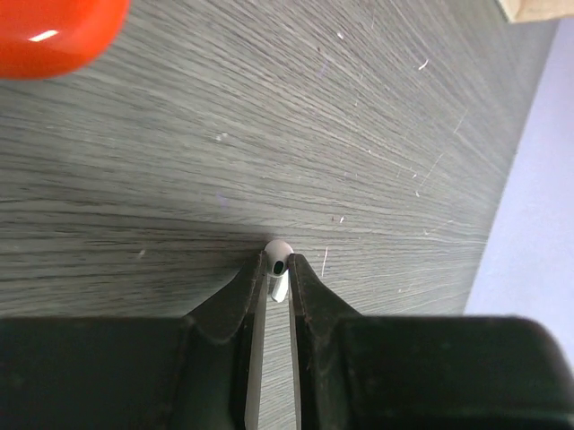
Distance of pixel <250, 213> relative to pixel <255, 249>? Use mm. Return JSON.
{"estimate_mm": 17}
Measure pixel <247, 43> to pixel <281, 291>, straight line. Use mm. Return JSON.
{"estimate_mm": 104}
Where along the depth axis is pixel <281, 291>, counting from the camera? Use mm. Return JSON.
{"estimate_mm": 163}
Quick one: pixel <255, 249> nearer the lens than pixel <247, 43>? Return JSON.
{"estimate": false}
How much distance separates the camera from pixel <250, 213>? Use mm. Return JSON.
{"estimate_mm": 143}
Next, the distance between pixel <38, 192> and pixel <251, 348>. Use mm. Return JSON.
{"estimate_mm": 67}
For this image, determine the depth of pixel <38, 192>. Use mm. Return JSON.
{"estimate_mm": 88}
